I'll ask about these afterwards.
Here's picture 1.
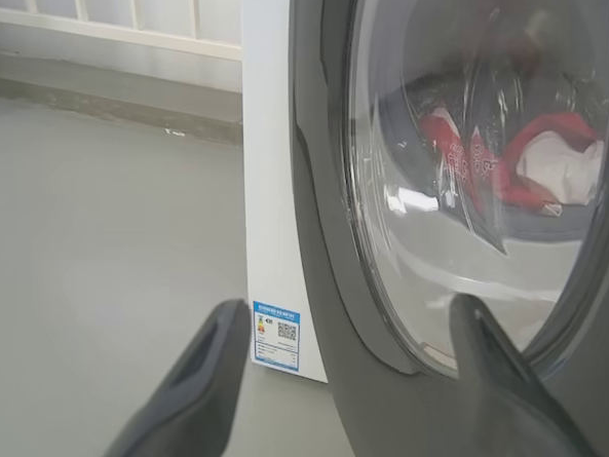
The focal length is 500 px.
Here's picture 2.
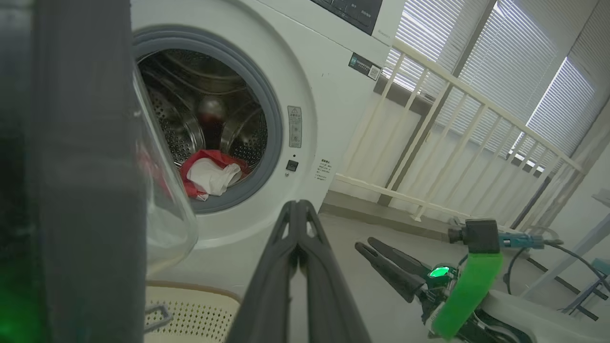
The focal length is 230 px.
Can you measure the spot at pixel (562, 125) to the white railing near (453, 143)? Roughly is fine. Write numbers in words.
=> forty-two inches
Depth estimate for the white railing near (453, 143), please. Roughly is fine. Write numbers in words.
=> sixty-six inches
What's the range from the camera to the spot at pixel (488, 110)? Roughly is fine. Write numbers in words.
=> sixty-three inches
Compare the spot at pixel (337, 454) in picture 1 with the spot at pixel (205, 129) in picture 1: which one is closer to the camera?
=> the spot at pixel (337, 454) in picture 1
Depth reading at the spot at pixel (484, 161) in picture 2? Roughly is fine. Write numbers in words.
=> seventy inches
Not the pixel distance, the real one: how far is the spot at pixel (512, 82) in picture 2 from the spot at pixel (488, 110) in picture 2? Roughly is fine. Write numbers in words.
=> ten inches
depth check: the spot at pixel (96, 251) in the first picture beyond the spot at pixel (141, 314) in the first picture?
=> yes
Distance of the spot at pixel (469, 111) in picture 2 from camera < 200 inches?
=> yes
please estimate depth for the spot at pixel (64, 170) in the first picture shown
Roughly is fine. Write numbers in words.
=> fifty-one inches
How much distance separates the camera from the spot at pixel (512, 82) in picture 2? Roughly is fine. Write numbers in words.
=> sixty-one inches
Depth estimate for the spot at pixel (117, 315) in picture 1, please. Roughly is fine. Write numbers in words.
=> thirty-four inches
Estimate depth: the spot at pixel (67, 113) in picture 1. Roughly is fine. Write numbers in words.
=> sixty-three inches
